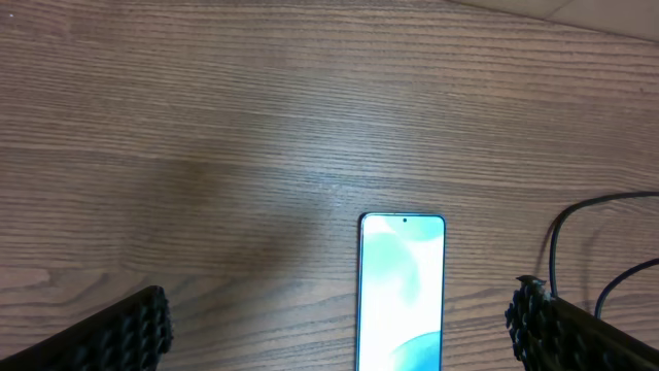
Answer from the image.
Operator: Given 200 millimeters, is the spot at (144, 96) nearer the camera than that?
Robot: no
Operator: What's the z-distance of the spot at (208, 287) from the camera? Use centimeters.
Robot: roughly 26.3 centimeters
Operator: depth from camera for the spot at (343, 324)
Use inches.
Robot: roughly 11.1 inches
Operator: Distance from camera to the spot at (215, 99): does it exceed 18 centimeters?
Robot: yes
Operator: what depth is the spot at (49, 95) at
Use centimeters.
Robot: roughly 24.4 centimeters
